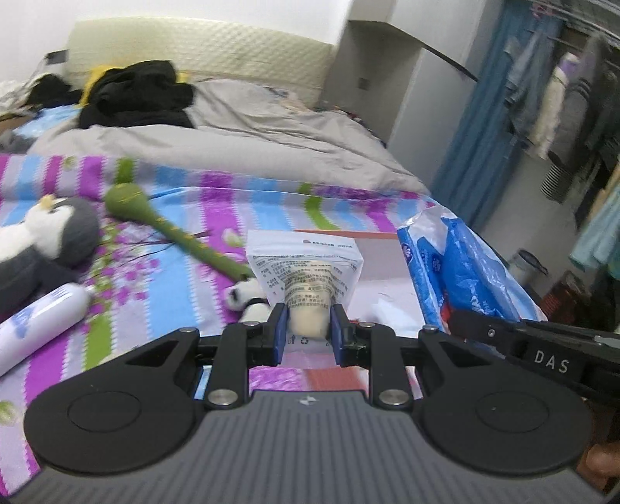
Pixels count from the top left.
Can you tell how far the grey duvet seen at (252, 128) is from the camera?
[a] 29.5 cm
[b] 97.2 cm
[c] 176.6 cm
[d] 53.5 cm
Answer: [b]
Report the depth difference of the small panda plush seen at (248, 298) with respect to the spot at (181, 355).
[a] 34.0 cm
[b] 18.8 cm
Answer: [a]
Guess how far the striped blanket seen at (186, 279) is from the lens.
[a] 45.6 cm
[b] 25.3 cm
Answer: [a]
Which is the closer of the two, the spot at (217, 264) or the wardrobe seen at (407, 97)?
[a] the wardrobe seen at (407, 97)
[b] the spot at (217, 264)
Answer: [b]
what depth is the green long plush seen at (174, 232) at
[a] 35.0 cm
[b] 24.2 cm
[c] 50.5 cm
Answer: [c]
